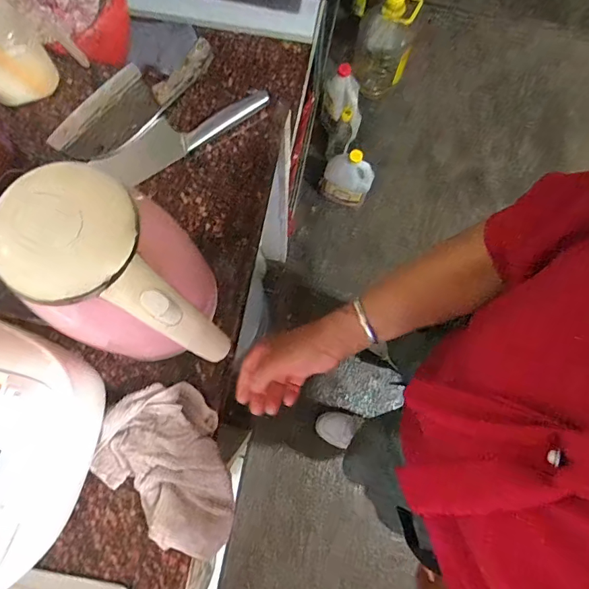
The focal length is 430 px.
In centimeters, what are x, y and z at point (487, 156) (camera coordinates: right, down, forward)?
(66.8, -47.9, 150.2)

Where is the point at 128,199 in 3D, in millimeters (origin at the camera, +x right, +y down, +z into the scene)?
(-123, -71, 321)

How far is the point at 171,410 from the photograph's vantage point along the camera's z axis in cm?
48.0

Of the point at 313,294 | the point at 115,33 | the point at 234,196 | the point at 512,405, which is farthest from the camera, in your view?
the point at 313,294

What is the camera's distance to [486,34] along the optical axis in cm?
139.5

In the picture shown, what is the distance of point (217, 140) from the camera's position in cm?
58.9

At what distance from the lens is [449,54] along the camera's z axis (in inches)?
56.21

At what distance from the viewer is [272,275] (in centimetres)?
136.2

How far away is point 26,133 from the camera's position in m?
0.590

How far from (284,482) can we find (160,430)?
2.833 feet

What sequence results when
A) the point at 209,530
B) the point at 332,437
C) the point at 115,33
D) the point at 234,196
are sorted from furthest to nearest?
the point at 332,437, the point at 115,33, the point at 234,196, the point at 209,530

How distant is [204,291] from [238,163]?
0.211m

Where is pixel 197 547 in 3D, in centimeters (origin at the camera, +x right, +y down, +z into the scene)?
(-10.6, 27.6, 47.1)

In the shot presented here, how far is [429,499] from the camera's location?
0.321 m

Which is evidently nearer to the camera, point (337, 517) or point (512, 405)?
point (512, 405)

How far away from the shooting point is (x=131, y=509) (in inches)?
19.36

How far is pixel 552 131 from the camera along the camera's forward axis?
1521 mm

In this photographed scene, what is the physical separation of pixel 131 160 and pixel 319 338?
68.0cm

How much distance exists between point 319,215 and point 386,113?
1.472 ft

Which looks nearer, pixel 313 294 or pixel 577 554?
pixel 577 554

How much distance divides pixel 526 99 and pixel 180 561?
169.8cm

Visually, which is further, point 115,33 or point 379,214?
point 379,214

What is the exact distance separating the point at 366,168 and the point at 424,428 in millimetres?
1033
